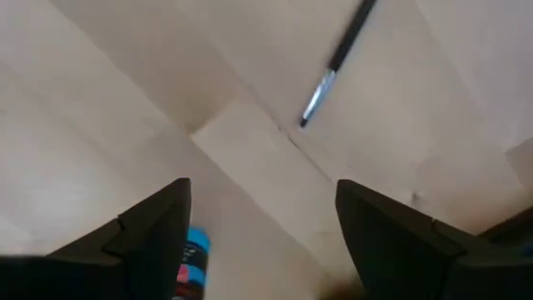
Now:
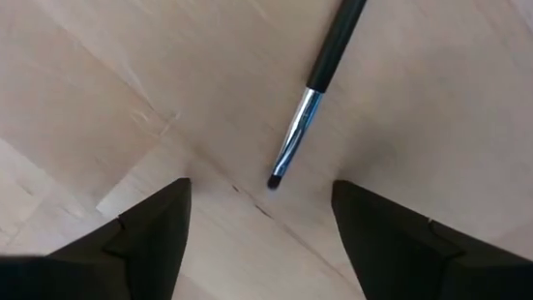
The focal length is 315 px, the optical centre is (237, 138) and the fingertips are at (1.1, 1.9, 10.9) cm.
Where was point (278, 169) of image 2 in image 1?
[306, 115]
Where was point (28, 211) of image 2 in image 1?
[149, 137]
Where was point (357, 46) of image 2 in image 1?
[356, 48]
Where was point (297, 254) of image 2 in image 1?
[308, 171]
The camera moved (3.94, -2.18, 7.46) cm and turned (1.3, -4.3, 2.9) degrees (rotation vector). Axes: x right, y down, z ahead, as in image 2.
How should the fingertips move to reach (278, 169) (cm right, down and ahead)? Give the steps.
Match in image 1: (306, 115)
Lens distortion: small
With the camera's turn undone = (306, 115) rotated by (-1.3, 4.3, -2.9) degrees = (330, 118)
Shift in x = 330 - 278 = 52 px
Pixels from centre = 330 - 237 = 93 px
Depth = (focal length * move right - pixels from centre * move ahead) / shift = (315 * 3.94 - 93 * 7.46) / 52 = (1241.1 - 693.78) / 52 = 547.32 / 52 = 10.5 cm
Right of the camera = (x - centre x) * depth / focal length = (278 - 237) * 10.5 / 315 = 1.4 cm
Down from the camera = (y - centre y) * depth / focal length = (169 - 138) * 10.5 / 315 = 1.0 cm
Offset = (right, down, depth) - fingertips = (1.4, 1.0, 10.5) - (1.1, 1.9, 10.9) = (0.3, -0.9, -0.4) cm
Between the fingers? yes
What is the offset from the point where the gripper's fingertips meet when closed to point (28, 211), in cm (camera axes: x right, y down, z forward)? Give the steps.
Match in image 1: (149, 137)
Lens distortion: small
With the camera's turn undone = (149, 137) rotated by (-1.3, 4.3, -2.9) degrees = (174, 148)
Shift in x = 174 - 28 = 146 px
Pixels from centre = 174 - 237 = -63 px
Depth = (focal length * move right - pixels from centre * move ahead) / shift = (315 * 3.94 - (-63) * 7.46) / 146 = (1241.1 - (-469.98)) / 146 = 1711.08 / 146 = 11.7 cm
Right of the camera = (x - centre x) * depth / focal length = (28 - 237) * 11.7 / 315 = -7.8 cm
Down from the camera = (y - centre y) * depth / focal length = (211 - 138) * 11.7 / 315 = 2.7 cm
Offset = (right, down, depth) - fingertips = (-7.8, 2.7, 11.7) - (1.1, 1.9, 10.9) = (-8.9, 0.8, 0.8) cm
Between the fingers? no
